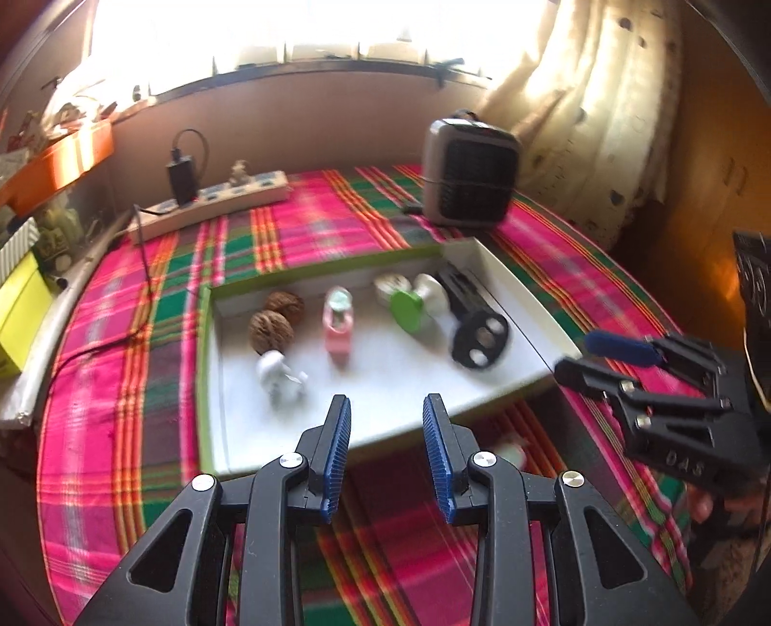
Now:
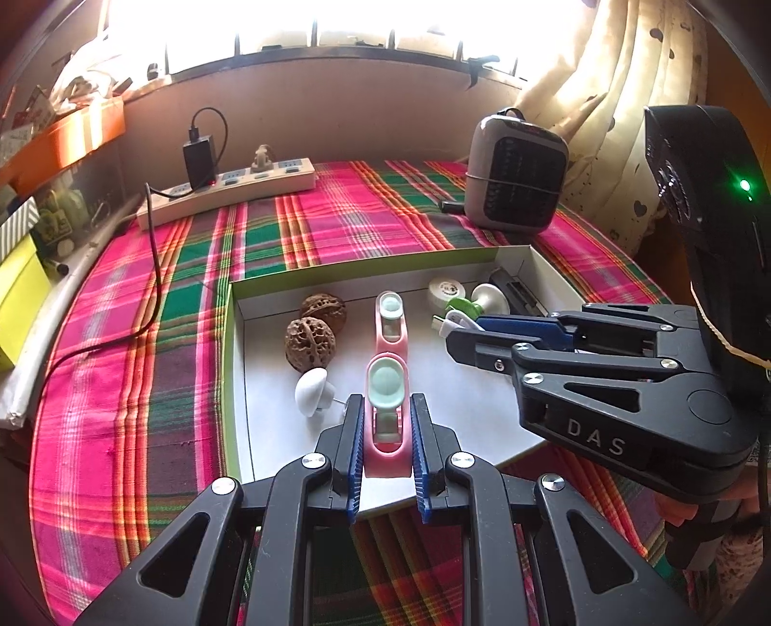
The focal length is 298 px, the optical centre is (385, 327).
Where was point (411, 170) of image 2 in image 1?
[379, 176]
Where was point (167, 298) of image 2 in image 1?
[158, 304]
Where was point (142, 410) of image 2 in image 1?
[138, 397]
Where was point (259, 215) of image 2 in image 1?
[237, 226]
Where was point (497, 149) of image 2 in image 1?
[448, 151]
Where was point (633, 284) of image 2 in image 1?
[598, 271]
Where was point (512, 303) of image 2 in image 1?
[454, 292]
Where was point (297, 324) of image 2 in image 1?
[259, 318]
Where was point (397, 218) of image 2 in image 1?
[360, 222]
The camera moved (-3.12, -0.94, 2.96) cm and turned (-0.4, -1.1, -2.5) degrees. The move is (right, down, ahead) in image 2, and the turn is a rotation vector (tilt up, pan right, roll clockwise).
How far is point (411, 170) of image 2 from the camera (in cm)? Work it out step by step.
Match in image 1: (379, 176)
Lens distortion: too large to triangulate
Depth ≈ 43.4 cm
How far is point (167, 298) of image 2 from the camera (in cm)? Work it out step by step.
Match in image 1: (158, 304)
Lens distortion: too large to triangulate
Depth ≈ 20.1 cm
